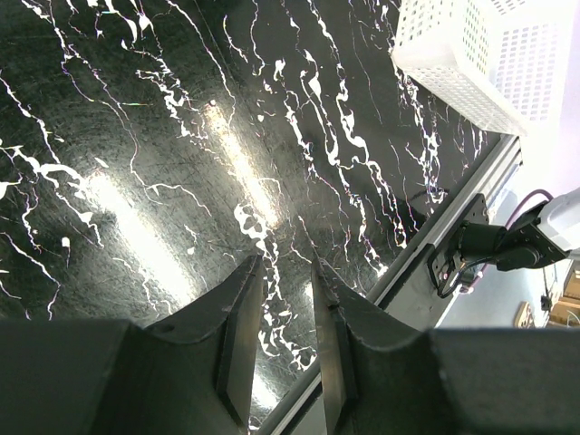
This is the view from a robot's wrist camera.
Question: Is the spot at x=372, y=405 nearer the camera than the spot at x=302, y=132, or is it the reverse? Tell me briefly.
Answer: The spot at x=372, y=405 is nearer the lens.

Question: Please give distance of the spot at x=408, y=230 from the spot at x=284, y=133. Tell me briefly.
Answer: Somewhere around 25.0 cm.

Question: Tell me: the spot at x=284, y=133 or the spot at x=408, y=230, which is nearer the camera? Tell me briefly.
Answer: Should be the spot at x=284, y=133.

